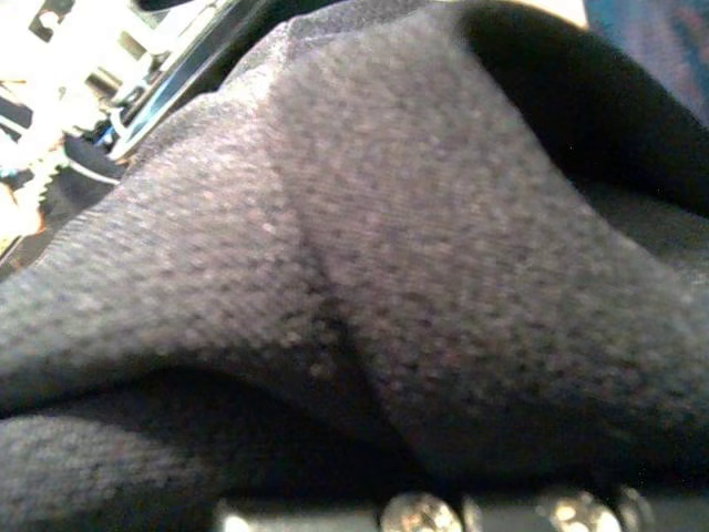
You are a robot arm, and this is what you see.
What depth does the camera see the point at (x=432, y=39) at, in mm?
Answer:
59 mm
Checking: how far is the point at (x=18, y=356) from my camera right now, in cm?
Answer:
6 cm
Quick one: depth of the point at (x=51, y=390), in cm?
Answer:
6 cm
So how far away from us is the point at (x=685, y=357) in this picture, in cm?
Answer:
6 cm
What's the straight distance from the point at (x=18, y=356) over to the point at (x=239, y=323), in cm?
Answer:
3 cm
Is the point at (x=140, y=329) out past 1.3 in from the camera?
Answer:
Yes
